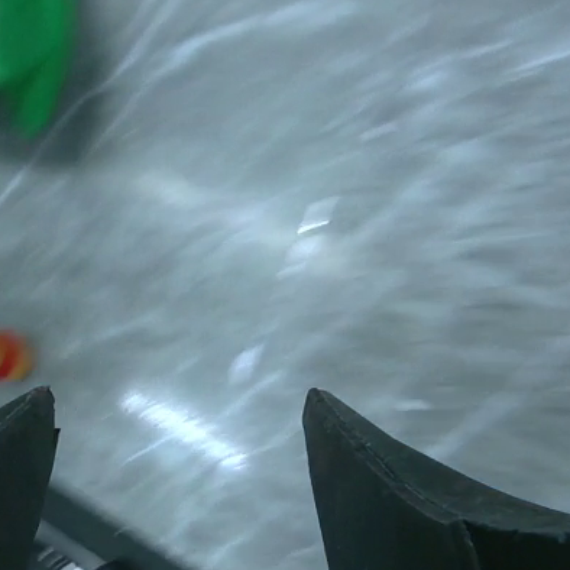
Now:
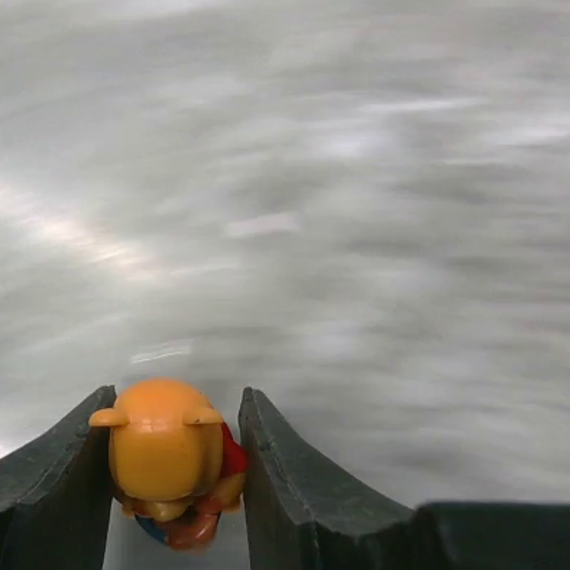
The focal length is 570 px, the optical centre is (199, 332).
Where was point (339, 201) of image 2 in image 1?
[420, 115]
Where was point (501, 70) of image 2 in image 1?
[526, 23]
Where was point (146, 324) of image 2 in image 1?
[311, 193]
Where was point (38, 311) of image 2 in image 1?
[255, 191]
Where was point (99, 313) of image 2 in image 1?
[286, 189]
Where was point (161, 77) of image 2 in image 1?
[317, 62]
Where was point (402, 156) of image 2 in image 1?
[460, 85]
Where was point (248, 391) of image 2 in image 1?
on the gripper
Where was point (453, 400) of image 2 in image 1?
[494, 222]
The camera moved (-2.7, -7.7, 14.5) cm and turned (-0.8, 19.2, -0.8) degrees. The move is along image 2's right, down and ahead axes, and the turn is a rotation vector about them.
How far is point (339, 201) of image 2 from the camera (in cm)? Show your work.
Match in image 1: (420, 115)
Lens distortion: small
Corrected for the turn = (420, 115) rotated by (0.8, -19.2, 0.8) degrees = (222, 123)
Disparity in x = 222 - 339 = -117 px
Pixels from centre = 222 - 199 = 23 px
Depth = (focal length × move right - pixels from centre × move ahead) / disparity = (570 × (-2.7) - 23 × 14.5) / (-117) = (-1539 - 333.5) / (-117) = -1872.5 / (-117) = 16.0 cm
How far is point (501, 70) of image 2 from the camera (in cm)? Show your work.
Match in image 1: (526, 23)
Lens distortion: small
Corrected for the turn = (526, 23) rotated by (0.8, -19.2, 0.8) degrees = (311, 53)
Disparity in x = 311 - 501 = -190 px
Pixels from centre = 311 - 199 = 112 px
Depth = (focal length × move right - pixels from centre × move ahead) / disparity = (570 × (-2.7) - 112 × 14.5) / (-190) = (-1539 - 1624) / (-190) = -3163 / (-190) = 16.6 cm
